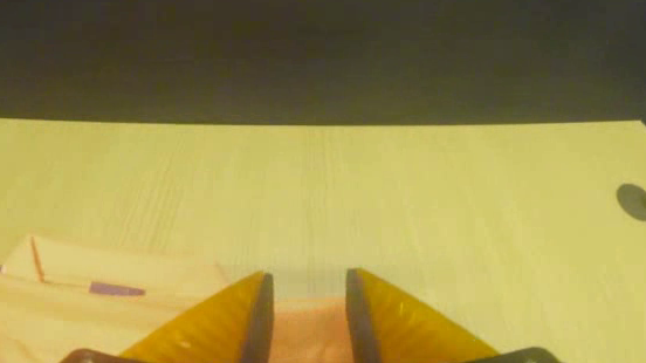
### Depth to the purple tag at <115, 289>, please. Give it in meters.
0.205 m

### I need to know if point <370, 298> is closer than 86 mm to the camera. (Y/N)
N

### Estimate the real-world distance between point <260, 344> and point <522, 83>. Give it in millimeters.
367 mm

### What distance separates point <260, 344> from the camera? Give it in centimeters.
10.3 cm

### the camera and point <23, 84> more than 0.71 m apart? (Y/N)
N

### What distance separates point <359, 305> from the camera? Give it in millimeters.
124 mm

